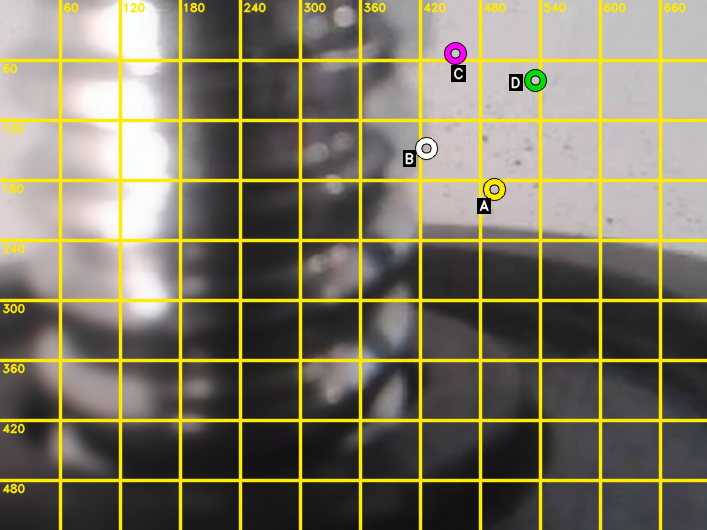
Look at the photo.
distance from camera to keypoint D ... 213 millimetres.
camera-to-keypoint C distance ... 213 millimetres.
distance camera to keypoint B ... 210 millimetres.
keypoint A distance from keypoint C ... 26 millimetres.
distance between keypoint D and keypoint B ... 23 millimetres.
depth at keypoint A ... 210 millimetres.
